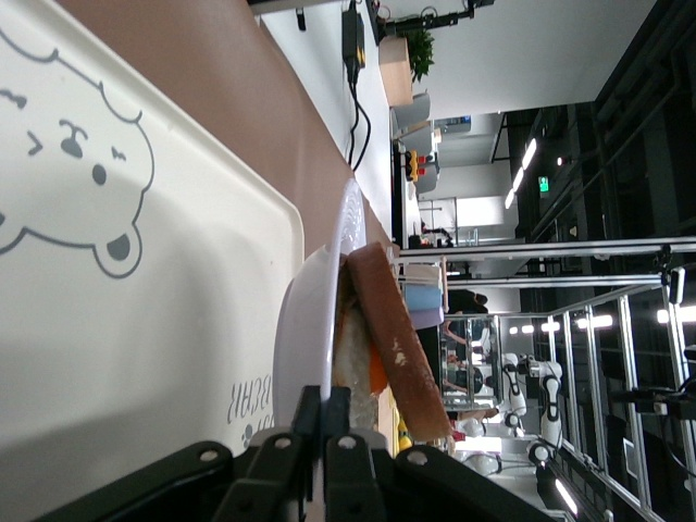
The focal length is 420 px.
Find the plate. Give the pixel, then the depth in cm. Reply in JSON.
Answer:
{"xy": [305, 349], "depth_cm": 16.0}

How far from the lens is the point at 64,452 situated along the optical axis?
18.8 cm

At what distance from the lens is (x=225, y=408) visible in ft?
1.073

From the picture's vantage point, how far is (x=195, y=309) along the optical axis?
0.961ft

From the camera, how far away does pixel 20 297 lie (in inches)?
6.73

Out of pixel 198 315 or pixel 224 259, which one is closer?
pixel 198 315

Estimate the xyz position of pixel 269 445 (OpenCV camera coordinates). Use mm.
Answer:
(-23, 50, 117)

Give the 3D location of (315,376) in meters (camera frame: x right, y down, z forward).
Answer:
(-0.013, 0.041, 0.156)

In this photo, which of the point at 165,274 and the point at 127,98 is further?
the point at 165,274

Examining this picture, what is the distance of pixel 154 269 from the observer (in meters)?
0.254

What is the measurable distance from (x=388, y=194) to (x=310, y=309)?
1303 mm

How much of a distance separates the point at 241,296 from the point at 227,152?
11.9 centimetres

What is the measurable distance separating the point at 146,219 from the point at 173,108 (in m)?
0.072

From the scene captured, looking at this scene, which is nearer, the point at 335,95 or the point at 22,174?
the point at 22,174

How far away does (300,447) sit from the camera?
0.117m

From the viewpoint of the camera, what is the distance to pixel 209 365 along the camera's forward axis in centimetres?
30.7

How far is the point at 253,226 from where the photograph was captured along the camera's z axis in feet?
1.269

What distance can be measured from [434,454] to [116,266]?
0.191m
